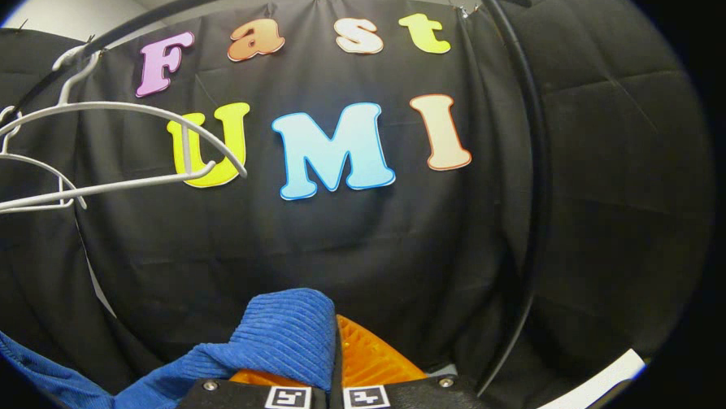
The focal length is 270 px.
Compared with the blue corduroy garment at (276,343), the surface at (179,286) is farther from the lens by 24.2 inches.
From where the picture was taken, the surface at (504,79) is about 32.3 inches away.
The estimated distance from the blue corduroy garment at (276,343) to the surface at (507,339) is 49.4 inches.
